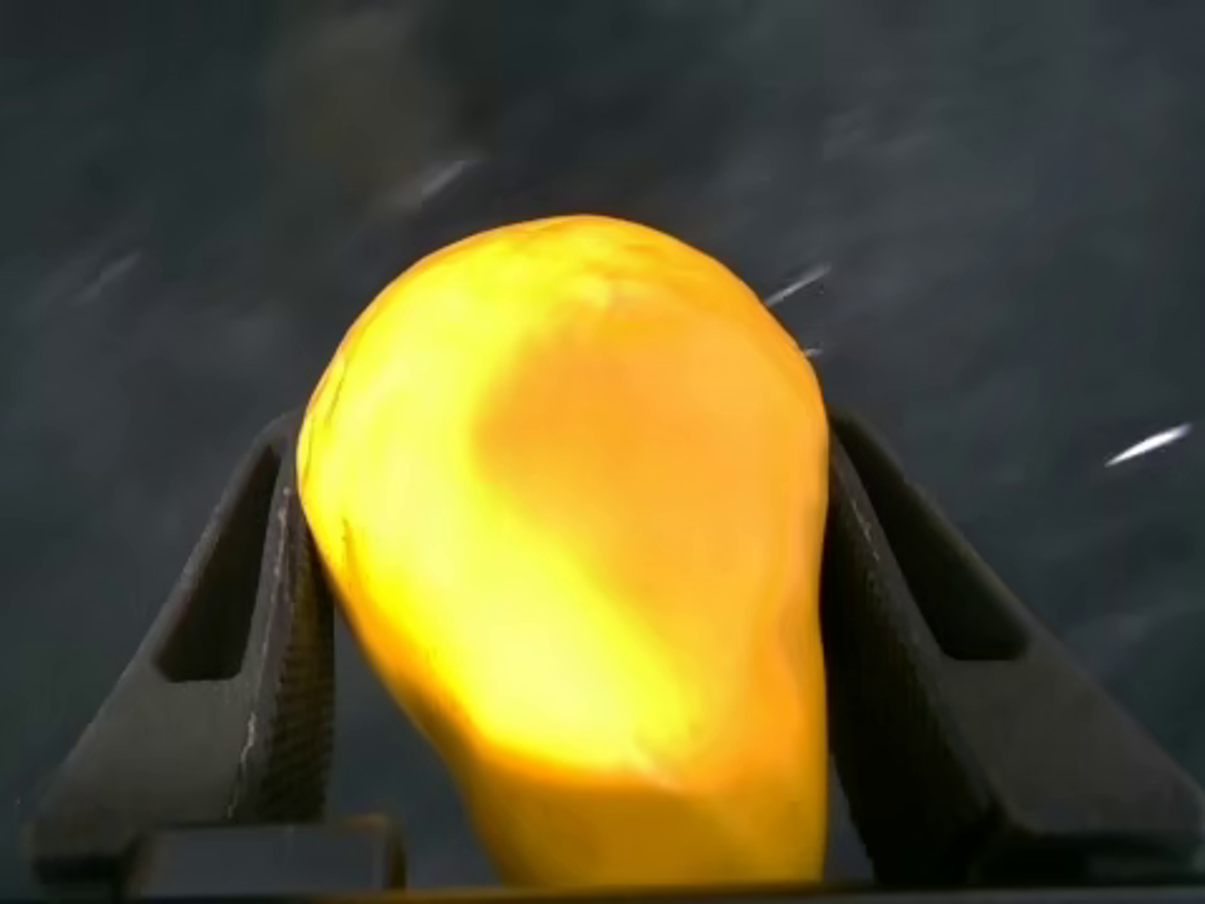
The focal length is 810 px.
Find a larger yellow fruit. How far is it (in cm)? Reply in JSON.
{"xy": [561, 465], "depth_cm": 8.1}
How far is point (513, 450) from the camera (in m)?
0.08
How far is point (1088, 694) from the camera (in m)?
0.07
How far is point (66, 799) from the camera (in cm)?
7.0
